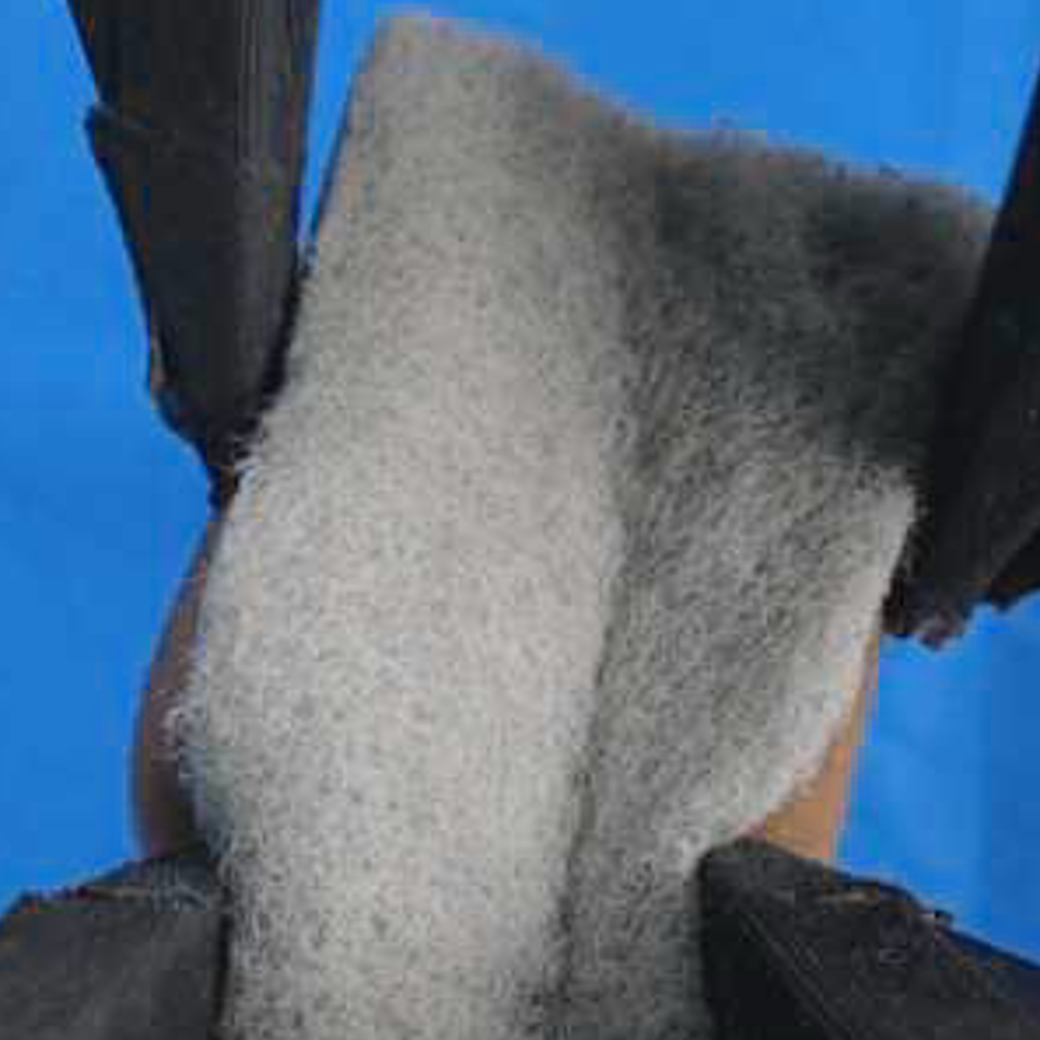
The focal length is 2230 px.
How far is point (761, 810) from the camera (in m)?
0.145
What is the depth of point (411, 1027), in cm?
13.8
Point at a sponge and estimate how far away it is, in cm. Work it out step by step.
Location: (569, 520)
Opposite edges: (198, 633), (810, 769)
Size in the image = √((810 − 198)² + (769 − 633)²) = 627 px
True size ≈ 4.0 cm
Depth = focal length × true size / size in the image = 2230 × 4.0 / 627 = 14.2 cm
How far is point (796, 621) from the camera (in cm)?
14.8
